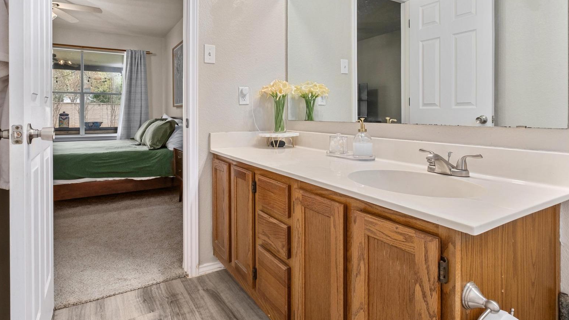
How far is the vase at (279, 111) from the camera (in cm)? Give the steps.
Opposite edges: (280, 96), (280, 132)
Physical size ~ 23.5 cm
Size in pixels = 132 - 96 = 36 px
Focal length ~ 310 px
Distance = focal length * physical size / size in pixels = 310 * 23.5 / 36 = 202.4 cm
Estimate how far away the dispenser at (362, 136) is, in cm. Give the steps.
Opposite edges: (362, 118), (364, 157)
Physical size ~ 18.9 cm
Size in pixels = sqrt((364 - 362)**2 + (157 - 118)**2) = 39 px
Distance = focal length * physical size / size in pixels = 310 * 18.9 / 39 = 150.2 cm
